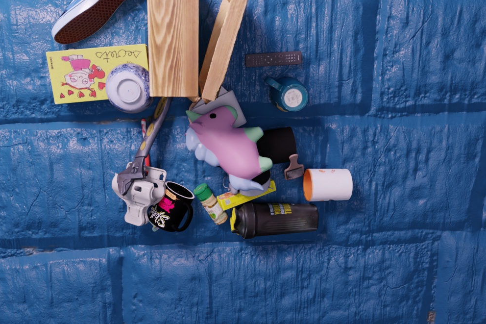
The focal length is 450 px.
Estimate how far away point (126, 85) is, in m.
0.972
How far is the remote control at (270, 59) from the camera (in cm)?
109.2
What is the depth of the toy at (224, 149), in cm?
101.0
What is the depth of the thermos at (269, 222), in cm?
115.7
